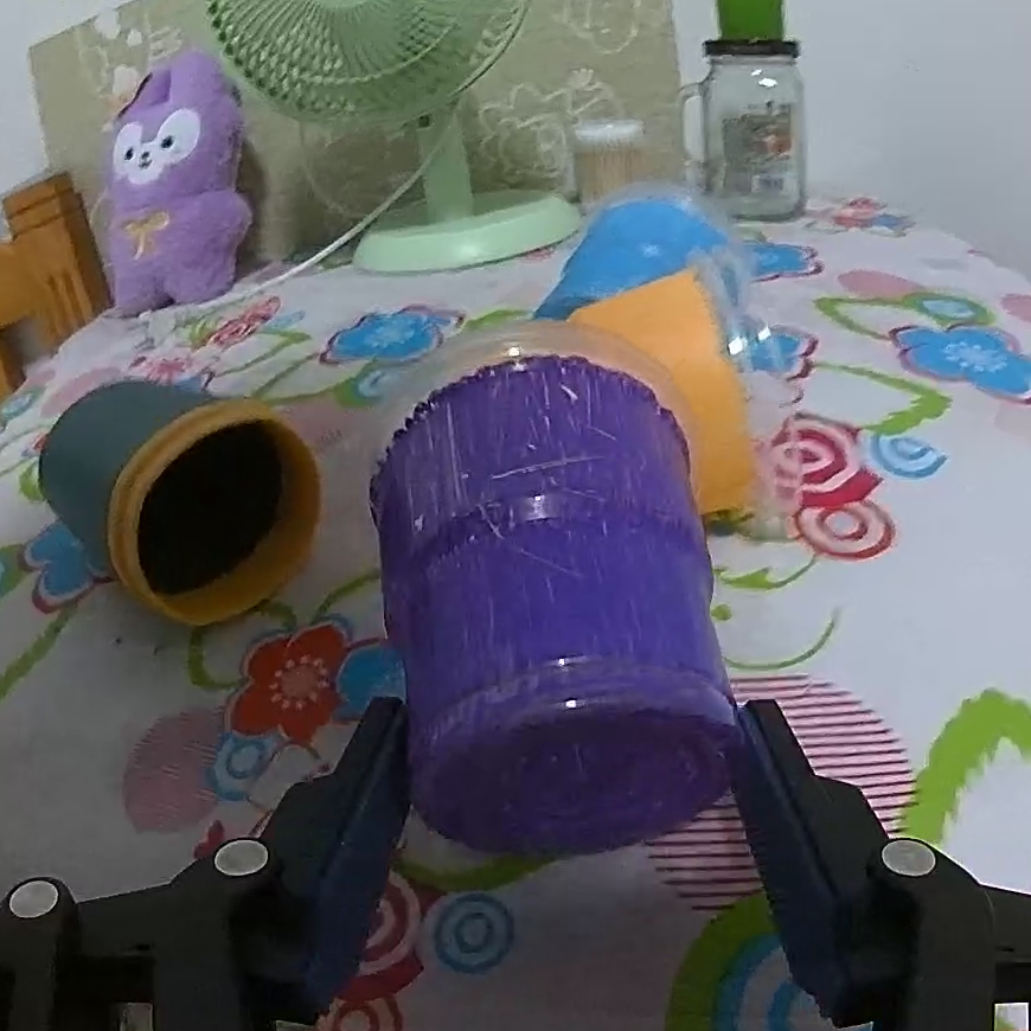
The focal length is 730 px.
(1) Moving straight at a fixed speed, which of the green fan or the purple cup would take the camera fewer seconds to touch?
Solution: the purple cup
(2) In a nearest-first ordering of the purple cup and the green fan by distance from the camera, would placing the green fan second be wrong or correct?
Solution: correct
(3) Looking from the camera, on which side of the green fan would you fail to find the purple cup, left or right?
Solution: left
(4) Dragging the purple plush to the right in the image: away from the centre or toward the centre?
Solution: toward the centre
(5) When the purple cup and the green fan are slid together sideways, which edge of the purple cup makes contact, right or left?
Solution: left
